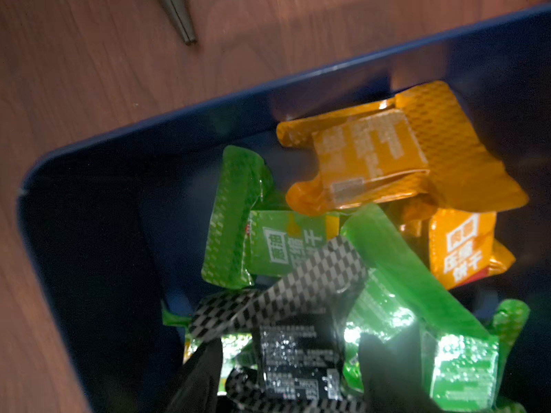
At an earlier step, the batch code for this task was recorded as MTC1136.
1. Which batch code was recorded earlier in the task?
The batch code recorded earlier was MTC1136.
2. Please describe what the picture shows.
The picture shows several green, orange and black wrapped packets in a dark blue container on a brown surface, with dark gripper fingers at the lower edge.
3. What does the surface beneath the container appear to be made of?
Wood or wood-effect material
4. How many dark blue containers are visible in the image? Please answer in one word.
One
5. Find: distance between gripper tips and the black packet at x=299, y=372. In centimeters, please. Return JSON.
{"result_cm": 1.4}
